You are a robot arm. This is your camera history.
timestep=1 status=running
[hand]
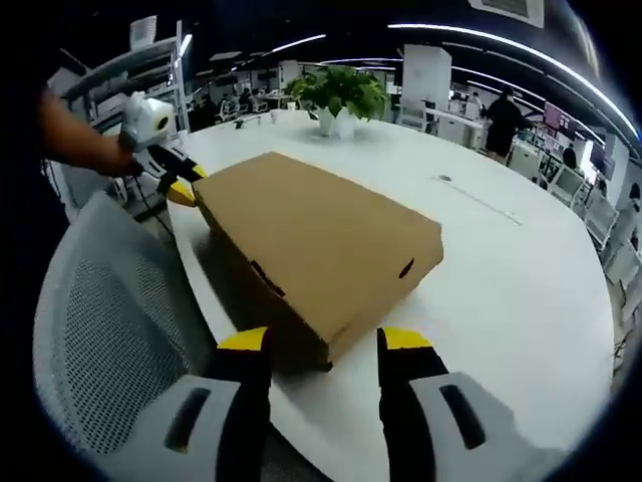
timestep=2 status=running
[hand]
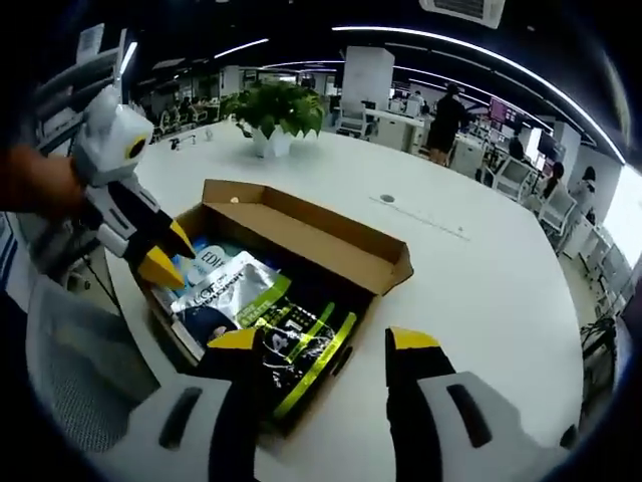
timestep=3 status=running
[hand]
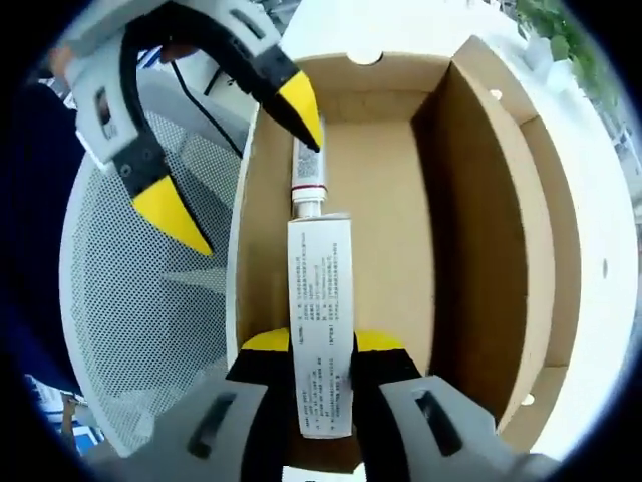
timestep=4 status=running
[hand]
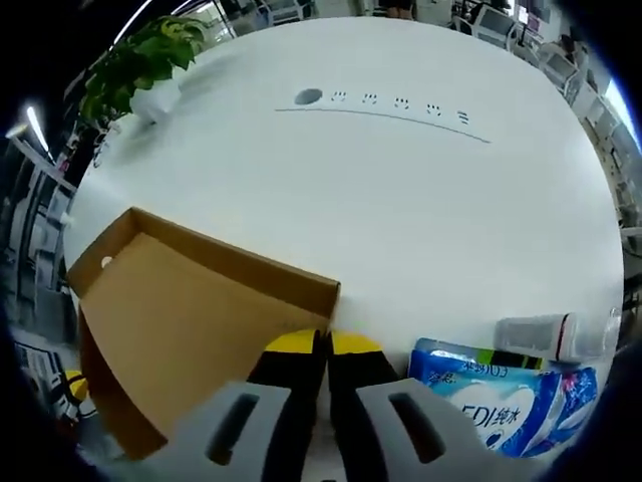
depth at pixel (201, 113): 0.312 m
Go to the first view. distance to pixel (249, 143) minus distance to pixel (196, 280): 0.520 m
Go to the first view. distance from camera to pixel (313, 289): 0.125 m
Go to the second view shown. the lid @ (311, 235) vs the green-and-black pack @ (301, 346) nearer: The green-and-black pack
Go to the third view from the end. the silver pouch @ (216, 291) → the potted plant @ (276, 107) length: 0.598 m
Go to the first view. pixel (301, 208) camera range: 0.194 m
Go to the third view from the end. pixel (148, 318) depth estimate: 0.217 m
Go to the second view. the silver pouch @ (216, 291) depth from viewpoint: 0.203 m
